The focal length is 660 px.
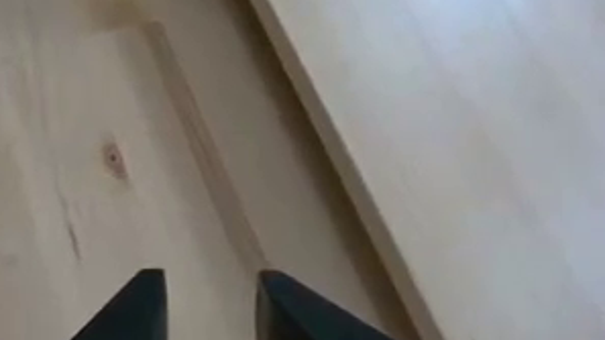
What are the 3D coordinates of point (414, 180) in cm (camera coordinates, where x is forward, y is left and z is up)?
(27.8, -4.3, -0.4)

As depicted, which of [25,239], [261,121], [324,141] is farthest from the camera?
[261,121]

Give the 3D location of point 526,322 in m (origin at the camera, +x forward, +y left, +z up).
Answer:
(0.267, -0.081, -0.057)

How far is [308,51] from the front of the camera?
0.944 ft

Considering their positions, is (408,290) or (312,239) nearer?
(408,290)

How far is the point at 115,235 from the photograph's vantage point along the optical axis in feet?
0.856

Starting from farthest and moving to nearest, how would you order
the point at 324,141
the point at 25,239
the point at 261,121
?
the point at 261,121 > the point at 324,141 > the point at 25,239

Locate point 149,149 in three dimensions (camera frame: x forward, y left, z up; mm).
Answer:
(285, 67, 9)

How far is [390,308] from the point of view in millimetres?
296

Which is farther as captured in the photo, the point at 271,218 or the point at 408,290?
the point at 271,218

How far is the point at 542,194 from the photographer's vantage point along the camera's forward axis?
30.0 centimetres

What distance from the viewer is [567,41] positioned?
35.3cm

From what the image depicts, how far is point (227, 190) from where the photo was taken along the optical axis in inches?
11.47

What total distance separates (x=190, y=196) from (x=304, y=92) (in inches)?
2.56

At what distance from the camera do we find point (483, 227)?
281 millimetres

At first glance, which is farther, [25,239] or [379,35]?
[379,35]

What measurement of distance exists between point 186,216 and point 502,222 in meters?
0.127

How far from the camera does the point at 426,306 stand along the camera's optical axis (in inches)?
10.03

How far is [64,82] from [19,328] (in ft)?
0.369

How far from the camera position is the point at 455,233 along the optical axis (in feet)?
0.898

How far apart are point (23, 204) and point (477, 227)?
18.1cm

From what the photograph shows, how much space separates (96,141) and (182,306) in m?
0.080

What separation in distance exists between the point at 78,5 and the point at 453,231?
19.6cm
